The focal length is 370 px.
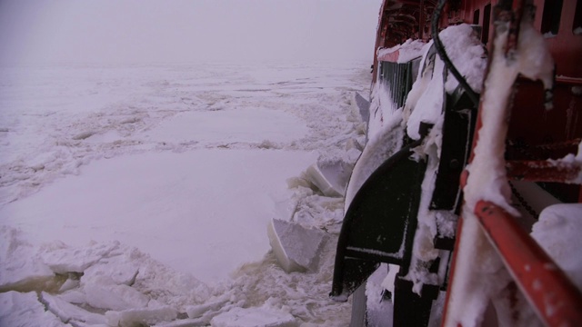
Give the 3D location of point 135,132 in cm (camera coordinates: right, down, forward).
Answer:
(-387, -78, 909)

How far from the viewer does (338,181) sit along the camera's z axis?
5082mm

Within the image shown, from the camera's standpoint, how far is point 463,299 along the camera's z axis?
914 mm

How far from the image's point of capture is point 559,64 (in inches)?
55.7

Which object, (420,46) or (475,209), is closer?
(475,209)

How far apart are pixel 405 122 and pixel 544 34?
2.32ft

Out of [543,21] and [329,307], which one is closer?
[543,21]

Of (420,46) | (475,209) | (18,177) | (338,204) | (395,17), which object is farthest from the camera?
(395,17)

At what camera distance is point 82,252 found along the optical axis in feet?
12.2

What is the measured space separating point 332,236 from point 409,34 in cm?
593

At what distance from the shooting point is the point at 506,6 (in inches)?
28.5

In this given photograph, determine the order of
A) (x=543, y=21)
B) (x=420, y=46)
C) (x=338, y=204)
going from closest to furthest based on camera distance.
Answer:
(x=543, y=21), (x=420, y=46), (x=338, y=204)

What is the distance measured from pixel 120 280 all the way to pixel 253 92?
1456 centimetres

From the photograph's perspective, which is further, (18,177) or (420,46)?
(18,177)

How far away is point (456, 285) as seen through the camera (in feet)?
3.05

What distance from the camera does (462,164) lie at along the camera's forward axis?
1.07m

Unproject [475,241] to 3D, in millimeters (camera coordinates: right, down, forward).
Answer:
(434, 183, 864)

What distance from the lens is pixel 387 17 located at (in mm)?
7727

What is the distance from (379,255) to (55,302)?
9.91ft

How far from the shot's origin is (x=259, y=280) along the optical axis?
340 cm

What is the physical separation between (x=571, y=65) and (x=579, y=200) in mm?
511

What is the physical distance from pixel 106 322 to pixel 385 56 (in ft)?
12.7

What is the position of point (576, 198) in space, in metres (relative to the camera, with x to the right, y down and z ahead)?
(1.03, 0.13, 1.32)
